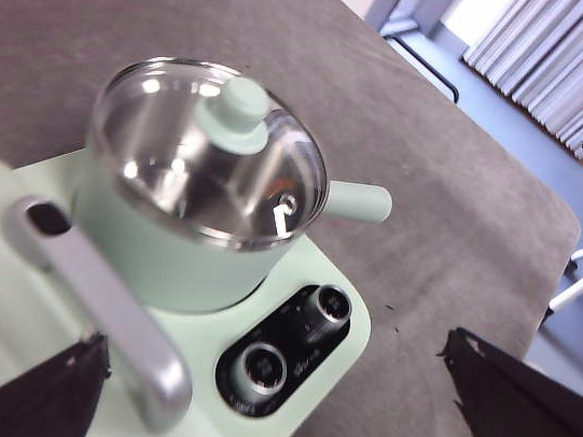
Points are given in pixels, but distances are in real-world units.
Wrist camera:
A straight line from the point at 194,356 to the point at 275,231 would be 0.101 metres long.
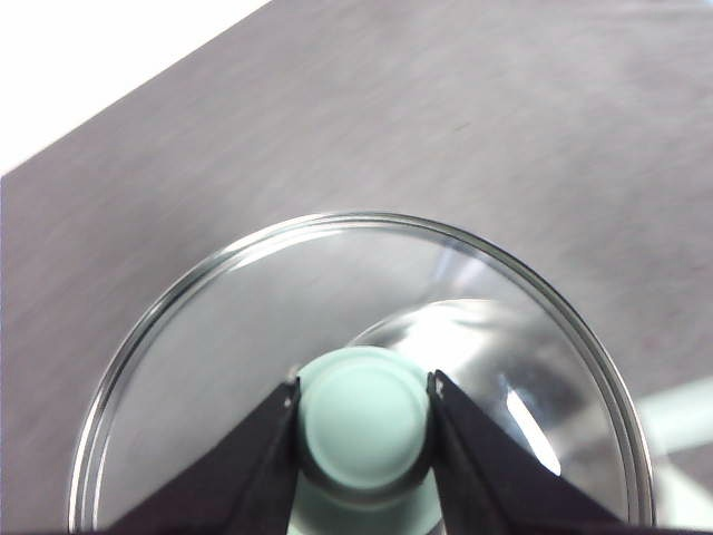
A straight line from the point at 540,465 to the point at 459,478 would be 0.015 metres long.
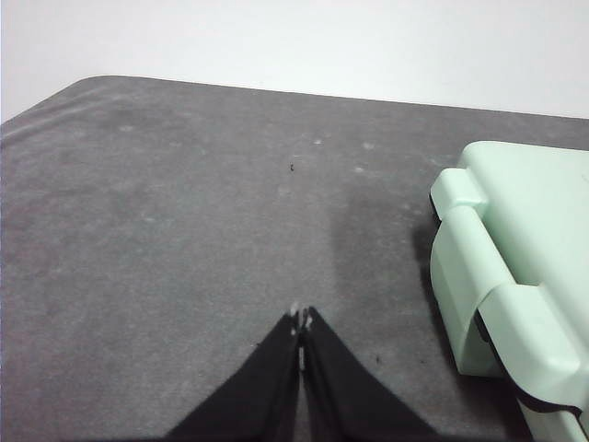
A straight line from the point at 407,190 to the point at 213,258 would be 0.223 metres long.
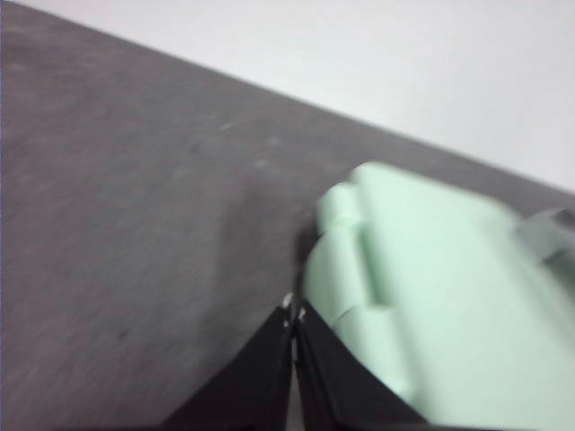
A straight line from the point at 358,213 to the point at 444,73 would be 0.500 metres long.
